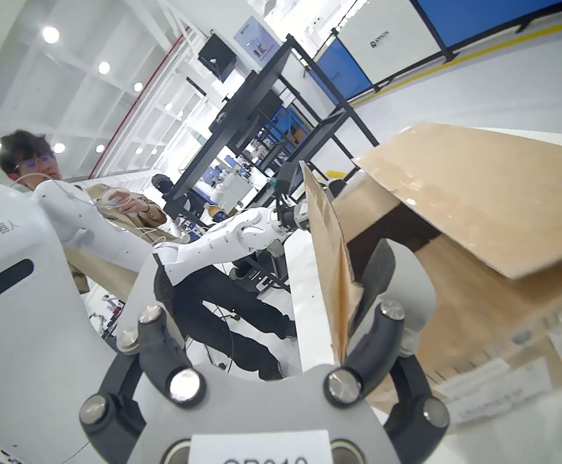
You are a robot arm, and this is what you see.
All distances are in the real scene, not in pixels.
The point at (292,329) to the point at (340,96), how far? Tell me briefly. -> Roughly 48.6 inches.
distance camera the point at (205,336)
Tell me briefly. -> Close to 35.8 inches.
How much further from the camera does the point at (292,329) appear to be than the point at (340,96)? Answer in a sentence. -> The point at (292,329) is 19.8 inches farther back.
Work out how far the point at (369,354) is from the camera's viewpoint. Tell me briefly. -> Depth: 2.6 inches.
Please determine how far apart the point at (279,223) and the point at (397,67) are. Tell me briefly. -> Looks like 130.5 inches.
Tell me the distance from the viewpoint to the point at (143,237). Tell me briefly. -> Looks like 33.9 inches.
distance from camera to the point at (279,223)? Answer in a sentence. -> The point at (279,223) sits about 19.4 inches away.
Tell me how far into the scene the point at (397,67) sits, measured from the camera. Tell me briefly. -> Around 97.8 inches.
